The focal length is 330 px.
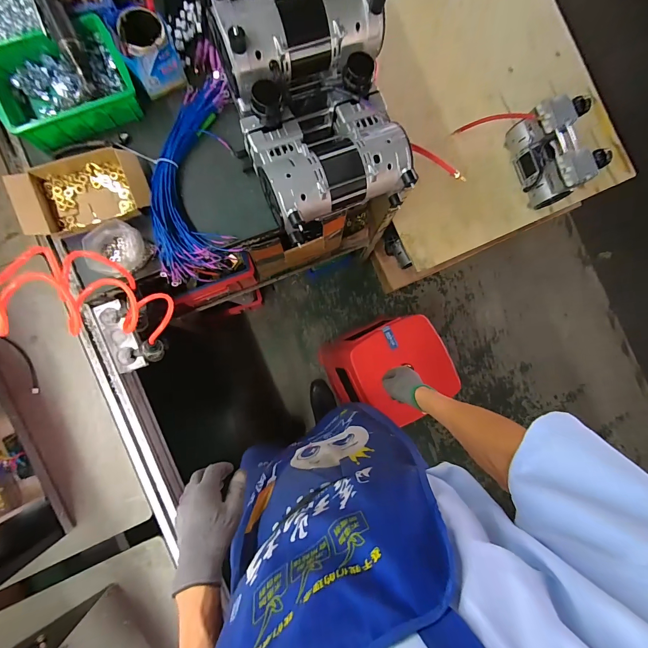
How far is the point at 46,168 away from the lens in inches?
27.79

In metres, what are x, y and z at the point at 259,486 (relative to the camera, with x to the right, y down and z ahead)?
(-0.114, 0.296, 0.585)

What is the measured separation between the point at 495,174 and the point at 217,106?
3.194 feet

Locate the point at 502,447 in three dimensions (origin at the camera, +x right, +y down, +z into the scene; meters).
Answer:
(0.237, 0.164, 0.415)

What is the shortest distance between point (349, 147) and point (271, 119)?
0.493ft

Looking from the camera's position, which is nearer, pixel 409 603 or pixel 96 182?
pixel 409 603

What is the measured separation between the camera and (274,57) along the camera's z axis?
0.592 meters

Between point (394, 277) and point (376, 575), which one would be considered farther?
point (394, 277)

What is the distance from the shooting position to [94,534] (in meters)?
0.659

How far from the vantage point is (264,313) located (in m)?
1.474

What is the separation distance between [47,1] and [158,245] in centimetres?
47.0

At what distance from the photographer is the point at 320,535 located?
317 mm

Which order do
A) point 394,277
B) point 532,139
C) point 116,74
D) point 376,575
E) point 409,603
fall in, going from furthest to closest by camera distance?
point 394,277 → point 532,139 → point 116,74 → point 376,575 → point 409,603

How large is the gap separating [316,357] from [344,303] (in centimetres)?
27.8

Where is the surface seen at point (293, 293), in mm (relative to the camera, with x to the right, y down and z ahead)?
(-129, -130, 1478)

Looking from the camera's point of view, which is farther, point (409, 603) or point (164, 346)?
point (164, 346)

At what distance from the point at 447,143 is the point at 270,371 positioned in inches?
45.21

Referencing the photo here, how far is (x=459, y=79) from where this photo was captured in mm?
1270

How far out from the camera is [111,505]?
66.7 cm

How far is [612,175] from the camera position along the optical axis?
3.959ft

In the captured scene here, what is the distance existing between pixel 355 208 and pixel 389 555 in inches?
41.19

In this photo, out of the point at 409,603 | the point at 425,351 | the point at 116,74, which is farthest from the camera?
the point at 425,351

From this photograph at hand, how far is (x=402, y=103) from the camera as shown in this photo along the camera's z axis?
4.244 feet
